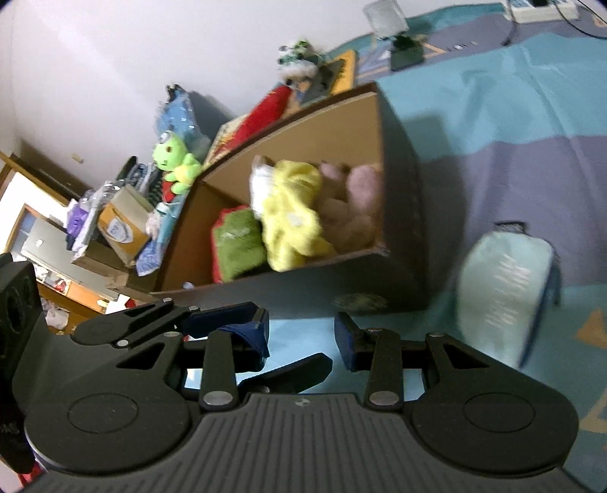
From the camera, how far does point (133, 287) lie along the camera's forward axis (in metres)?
1.05

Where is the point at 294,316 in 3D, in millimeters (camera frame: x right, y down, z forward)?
(-9, 70, 285)

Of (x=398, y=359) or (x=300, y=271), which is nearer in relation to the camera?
(x=398, y=359)

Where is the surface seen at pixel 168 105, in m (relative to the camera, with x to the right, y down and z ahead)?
(-0.427, -0.450, 0.734)

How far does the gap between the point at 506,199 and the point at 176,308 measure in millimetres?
291

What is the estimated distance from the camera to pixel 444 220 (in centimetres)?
24.6

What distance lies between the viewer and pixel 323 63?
0.57 meters

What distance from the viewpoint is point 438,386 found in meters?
0.06

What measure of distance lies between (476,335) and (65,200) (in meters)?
2.44

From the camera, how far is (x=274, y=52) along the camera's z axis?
585 mm

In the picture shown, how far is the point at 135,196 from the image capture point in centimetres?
77.1

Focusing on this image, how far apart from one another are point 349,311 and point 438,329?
79 millimetres

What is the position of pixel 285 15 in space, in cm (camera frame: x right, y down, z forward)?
(-4.2, -53.3, 48.3)

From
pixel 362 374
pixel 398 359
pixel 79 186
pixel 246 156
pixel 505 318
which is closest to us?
pixel 398 359

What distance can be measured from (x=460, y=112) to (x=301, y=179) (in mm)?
224

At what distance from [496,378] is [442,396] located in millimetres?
20

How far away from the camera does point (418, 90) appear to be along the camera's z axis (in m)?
0.35

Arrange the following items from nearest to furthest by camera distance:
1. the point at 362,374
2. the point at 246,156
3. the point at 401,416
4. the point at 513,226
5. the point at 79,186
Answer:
the point at 401,416 < the point at 513,226 < the point at 362,374 < the point at 246,156 < the point at 79,186

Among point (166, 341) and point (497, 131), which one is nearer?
point (166, 341)

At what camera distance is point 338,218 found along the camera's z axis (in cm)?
28.1

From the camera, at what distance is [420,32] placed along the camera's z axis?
1.391 feet

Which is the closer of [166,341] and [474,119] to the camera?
[166,341]

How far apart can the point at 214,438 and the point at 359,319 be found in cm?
22.0
